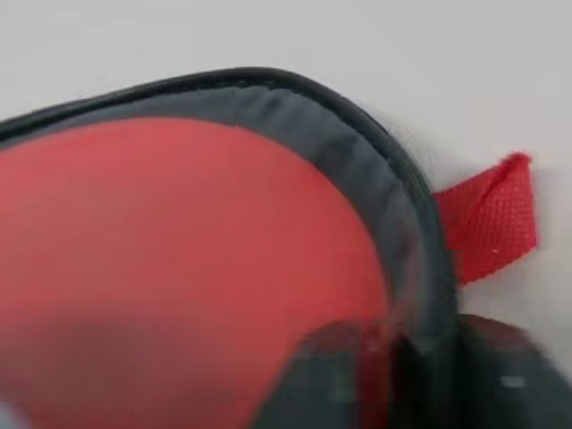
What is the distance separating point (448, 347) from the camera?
8.3 centimetres

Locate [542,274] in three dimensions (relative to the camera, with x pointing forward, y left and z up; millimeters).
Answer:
(119, -50, -12)

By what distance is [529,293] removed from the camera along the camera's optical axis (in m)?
0.117

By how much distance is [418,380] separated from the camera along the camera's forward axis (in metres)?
0.081

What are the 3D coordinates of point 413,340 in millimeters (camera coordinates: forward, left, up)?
(85, -18, -18)

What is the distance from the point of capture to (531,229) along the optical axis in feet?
0.404

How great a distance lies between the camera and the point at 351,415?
0.066 metres

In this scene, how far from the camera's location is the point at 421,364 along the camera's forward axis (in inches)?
3.20

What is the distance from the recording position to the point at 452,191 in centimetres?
12.3

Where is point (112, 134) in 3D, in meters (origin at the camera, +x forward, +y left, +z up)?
(0.165, 0.044, 0.020)

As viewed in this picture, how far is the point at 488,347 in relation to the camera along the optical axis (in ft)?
0.251

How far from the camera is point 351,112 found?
0.458ft

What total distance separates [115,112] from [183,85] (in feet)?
0.072
